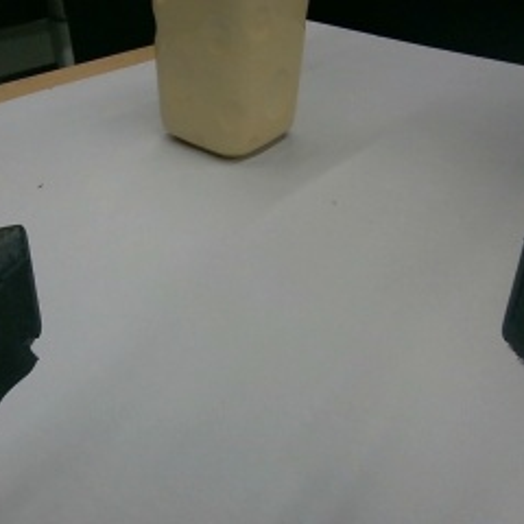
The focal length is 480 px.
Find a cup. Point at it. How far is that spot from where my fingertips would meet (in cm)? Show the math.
Where the fingertips would meet: at (278, 293), depth ≈ 11.4 cm
Cup: at (232, 66), depth ≈ 28.8 cm
Forward = object depth - fingertip depth = 28.8 - 11.4 = 17.4 cm
Right of the fingertips ≈ -1.3 cm
Down from the fingertips ≈ -12.7 cm
Straight-line distance = sqrt(forward^2 + right^2 + down^2) = sqrt(17.4^2 + (-1.3)^2 + (-12.7)^2) = 21.6 cm
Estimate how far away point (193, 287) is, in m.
0.234
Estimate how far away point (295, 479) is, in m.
0.161
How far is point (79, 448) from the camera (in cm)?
16.6
